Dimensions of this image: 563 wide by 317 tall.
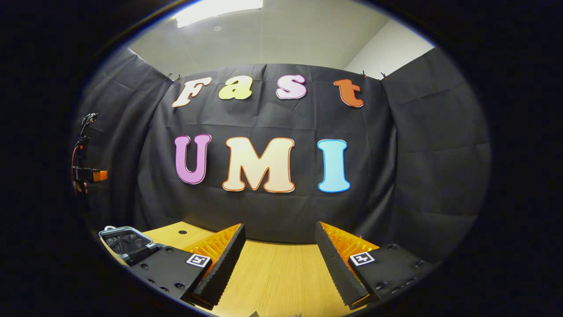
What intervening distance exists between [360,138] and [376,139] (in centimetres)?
11.2

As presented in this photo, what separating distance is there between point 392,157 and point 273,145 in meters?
0.709

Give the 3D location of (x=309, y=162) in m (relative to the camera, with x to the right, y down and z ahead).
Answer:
(0.135, 0.001, 0.669)

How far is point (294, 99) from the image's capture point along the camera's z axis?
0.730 metres

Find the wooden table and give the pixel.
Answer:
[277, 273]

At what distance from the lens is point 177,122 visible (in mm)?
700

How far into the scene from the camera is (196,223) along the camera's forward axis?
0.668m

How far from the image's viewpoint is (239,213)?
0.648m

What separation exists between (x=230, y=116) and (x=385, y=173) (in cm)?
96.7

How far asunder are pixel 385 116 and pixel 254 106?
2.741 ft

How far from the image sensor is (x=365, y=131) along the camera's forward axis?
68.5 cm

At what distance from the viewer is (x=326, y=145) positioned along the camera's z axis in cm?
67.6

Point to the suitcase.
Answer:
(125, 240)

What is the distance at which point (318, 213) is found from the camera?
634 mm

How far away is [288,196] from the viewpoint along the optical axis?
2.125 ft

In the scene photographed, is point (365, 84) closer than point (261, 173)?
No

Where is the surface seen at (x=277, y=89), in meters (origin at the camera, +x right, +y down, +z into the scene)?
(-0.025, -0.502, 0.743)

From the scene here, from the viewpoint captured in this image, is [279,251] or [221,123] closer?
[279,251]

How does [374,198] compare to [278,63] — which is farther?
[278,63]
